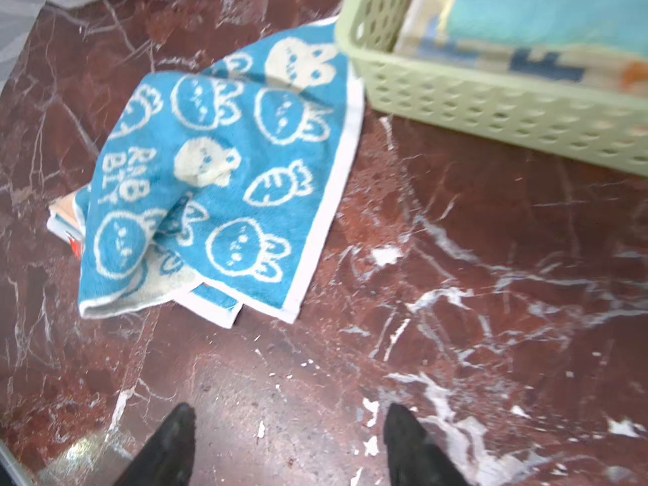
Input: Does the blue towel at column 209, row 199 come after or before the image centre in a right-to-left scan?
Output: After
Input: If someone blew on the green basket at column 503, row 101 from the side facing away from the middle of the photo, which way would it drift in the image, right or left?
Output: Left
